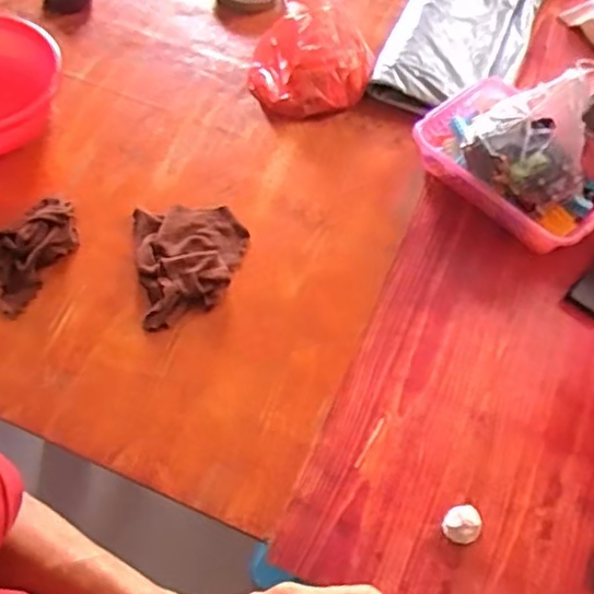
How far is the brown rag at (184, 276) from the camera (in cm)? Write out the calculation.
Edge pixels: (169, 210), (169, 327)
Real size ≈ 17.1 cm
Size in the image = 327 - 210 = 117 px
Focal length ≈ 680 px
Depth = focal length * real size / size in the image = 680 * 17.1 / 117 = 99.4 cm
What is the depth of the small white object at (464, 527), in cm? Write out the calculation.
Edge pixels: (461, 504), (461, 545)
Real size ≈ 5.0 cm
Size in the image = 545 - 504 = 41 px
Depth = focal length * real size / size in the image = 680 * 5.0 / 41 = 82.9 cm
